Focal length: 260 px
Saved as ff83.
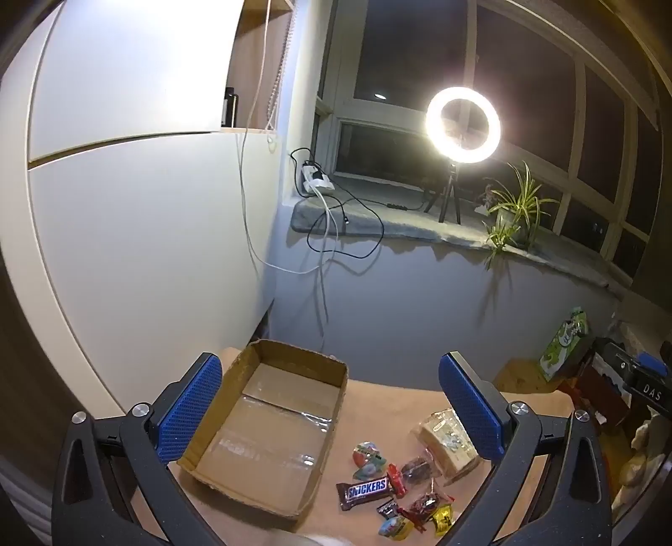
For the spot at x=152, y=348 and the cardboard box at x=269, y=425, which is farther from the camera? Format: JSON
{"answer": "cardboard box at x=269, y=425"}
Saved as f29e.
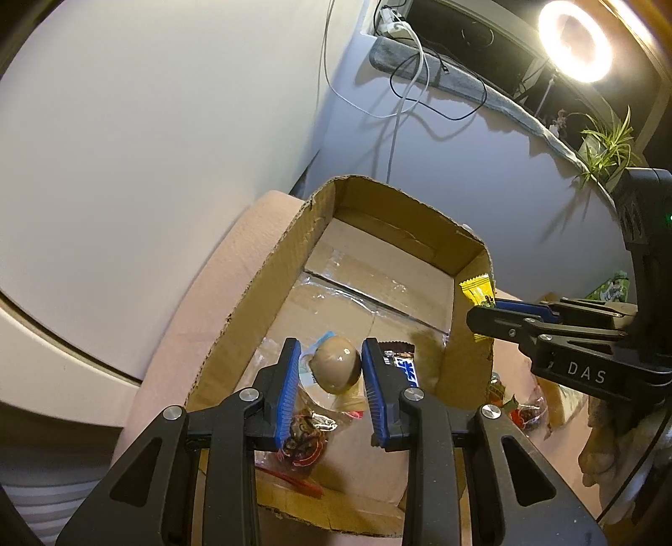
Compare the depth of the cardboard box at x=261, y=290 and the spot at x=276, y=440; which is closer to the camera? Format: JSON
{"answer": "spot at x=276, y=440"}
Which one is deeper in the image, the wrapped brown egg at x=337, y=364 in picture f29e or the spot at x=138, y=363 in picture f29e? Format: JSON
{"answer": "spot at x=138, y=363 in picture f29e"}
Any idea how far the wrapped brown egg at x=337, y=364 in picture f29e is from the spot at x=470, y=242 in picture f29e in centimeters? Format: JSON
{"answer_cm": 19.6}
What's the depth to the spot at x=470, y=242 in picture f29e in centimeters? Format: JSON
{"answer_cm": 22.8}
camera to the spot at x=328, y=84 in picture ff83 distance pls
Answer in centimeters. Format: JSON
{"answer_cm": 106.7}
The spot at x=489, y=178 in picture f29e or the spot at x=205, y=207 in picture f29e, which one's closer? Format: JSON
{"answer": "spot at x=205, y=207 in picture f29e"}
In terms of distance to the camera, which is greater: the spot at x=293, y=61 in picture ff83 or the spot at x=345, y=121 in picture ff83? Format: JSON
{"answer": "spot at x=345, y=121 in picture ff83"}
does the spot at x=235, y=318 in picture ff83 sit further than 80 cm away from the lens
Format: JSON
{"answer": false}
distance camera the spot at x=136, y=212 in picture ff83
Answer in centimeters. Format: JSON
{"answer_cm": 21.1}
